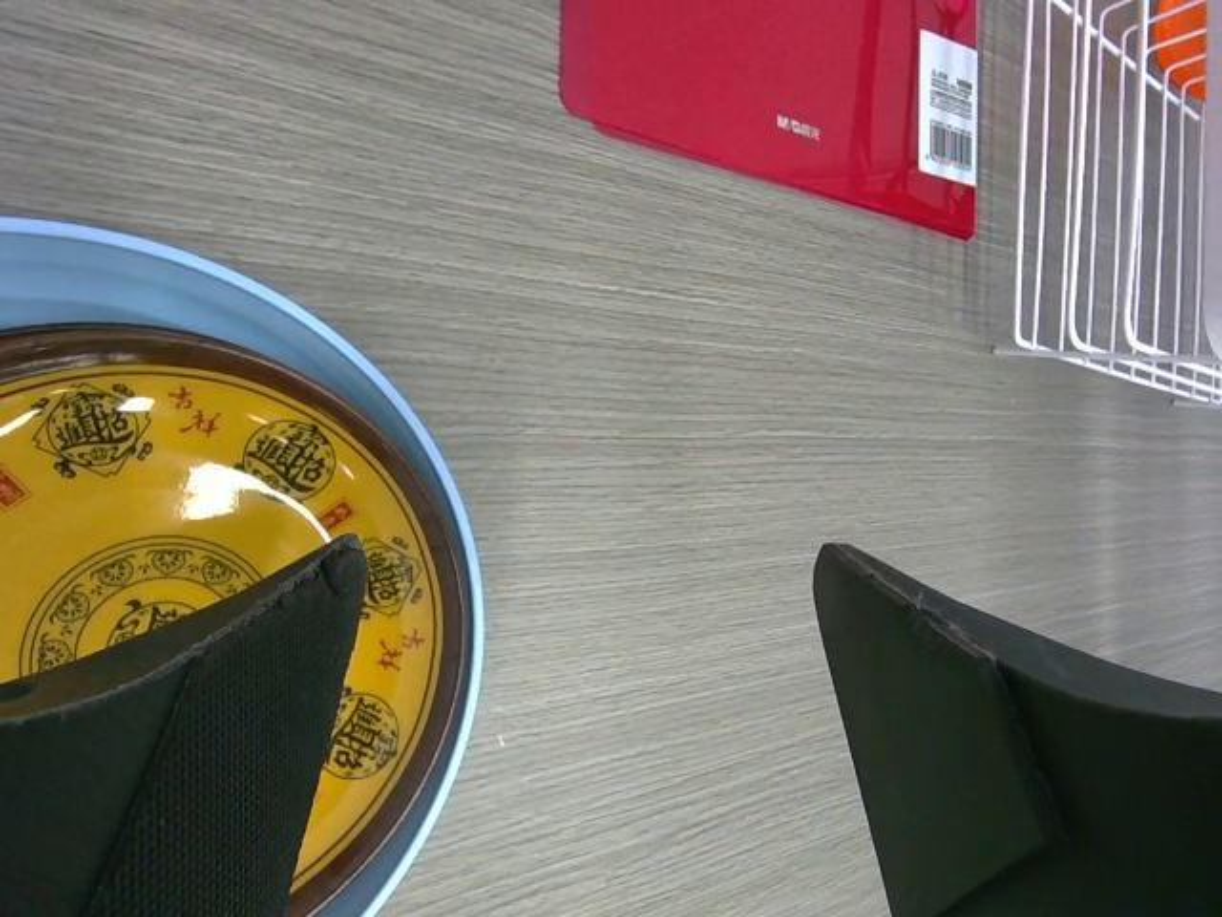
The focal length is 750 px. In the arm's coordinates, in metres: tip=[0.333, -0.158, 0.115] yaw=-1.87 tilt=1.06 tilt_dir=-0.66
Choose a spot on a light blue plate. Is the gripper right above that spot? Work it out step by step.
Light blue plate: at (65, 272)
Spot straight below the gripper: (459, 544)
Gap right in the picture ≈ -0.093 m
Gap up in the picture ≈ 0.061 m
Picture right, in the arm's axes = (cos(yaw), sin(yaw)) = (cos(-1.87), sin(-1.87)) = (-0.295, -0.956)
Picture up, in the arm's axes = (-sin(yaw), cos(yaw)) = (0.956, -0.295)
Move = gap right × picture right + gap up × picture up = -0.093 × (-0.295, -0.956) + 0.061 × (0.956, -0.295) = (0.086, 0.071) m
Target = tip + move = (0.333, -0.158) + (0.086, 0.071) = (0.419, -0.087) m
Distance to move = √(0.086² + 0.071²) = 0.112 m
Lined up (within 0.02 m)? 0.112 ≥ 0.02, so no
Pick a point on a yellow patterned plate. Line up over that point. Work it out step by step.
Yellow patterned plate: at (176, 467)
Spot straight below the gripper: (459, 544)
Gap right in the picture ≈ -0.069 m
Gap up in the picture ≈ 0.020 m
Picture right, in the arm's axes = (cos(yaw), sin(yaw)) = (cos(-1.87), sin(-1.87)) = (-0.295, -0.956)
Picture up, in the arm's axes = (-sin(yaw), cos(yaw)) = (0.956, -0.295)
Move = gap right × picture right + gap up × picture up = -0.069 × (-0.295, -0.956) + 0.020 × (0.956, -0.295) = (0.039, 0.060) m
Target = tip + move = (0.333, -0.158) + (0.039, 0.060) = (0.372, -0.098) m
Distance to move = √(0.039² + 0.060²) = 0.072 m
Already lined up (within 0.02 m)? 0.072 ≥ 0.02, so no
